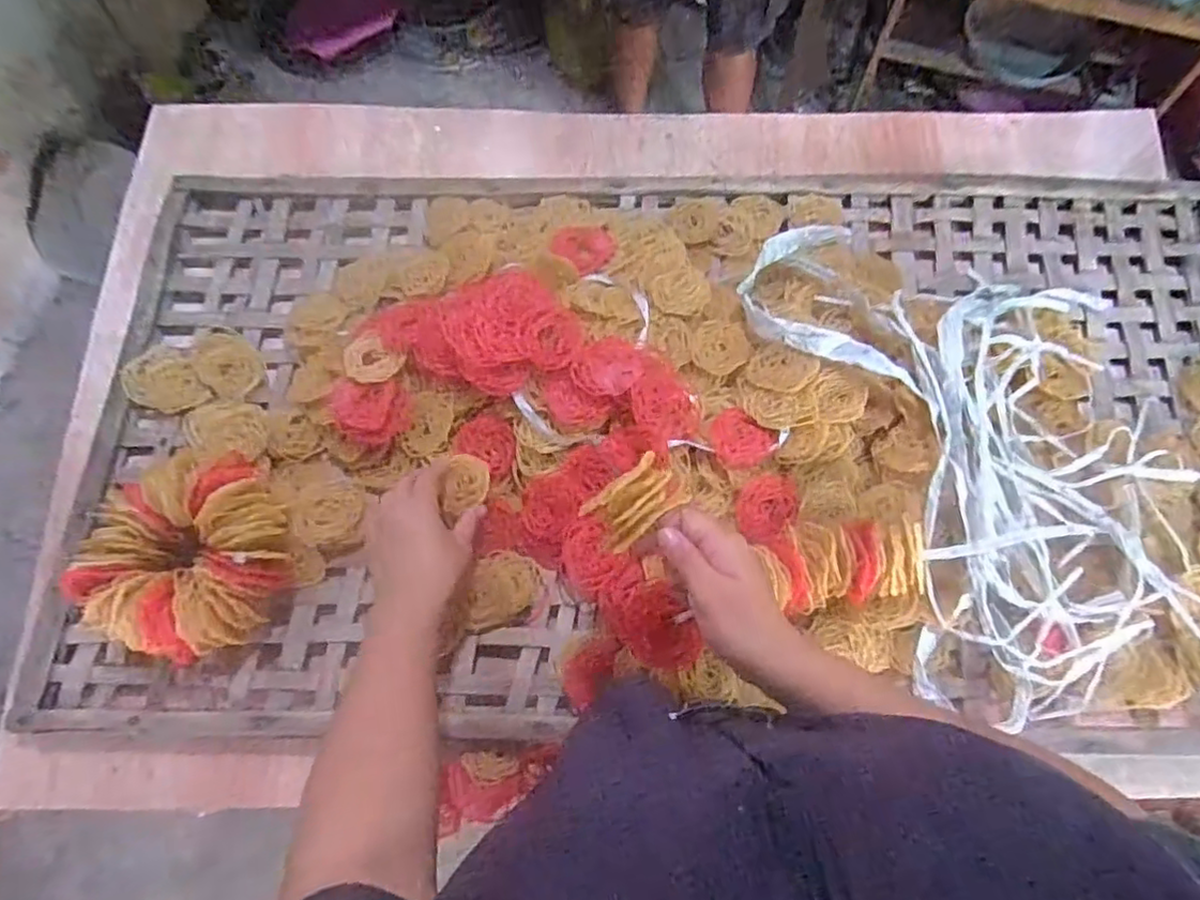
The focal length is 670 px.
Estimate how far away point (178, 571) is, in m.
0.57
